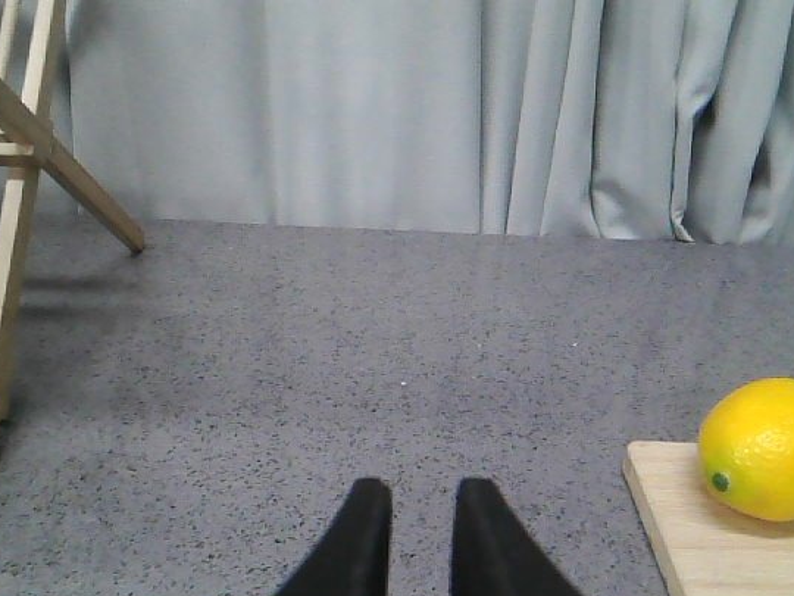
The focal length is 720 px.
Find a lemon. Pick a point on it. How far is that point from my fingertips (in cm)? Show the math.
Where the fingertips would meet: pixel (423, 529), depth ≈ 11.6 cm
Lemon: pixel (780, 440), depth ≈ 33.5 cm
Forward = object depth - fingertip depth = 33.5 - 11.6 = 21.9 cm
Right of the fingertips ≈ 16.3 cm
Down from the fingertips ≈ 2.1 cm
Distance = sqrt(forward^2 + right^2 + down^2) = sqrt(21.9^2 + 16.3^2 + 2.1^2) = 27.4 cm
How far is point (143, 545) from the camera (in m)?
0.36
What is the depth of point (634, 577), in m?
0.35
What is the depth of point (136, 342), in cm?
50.9
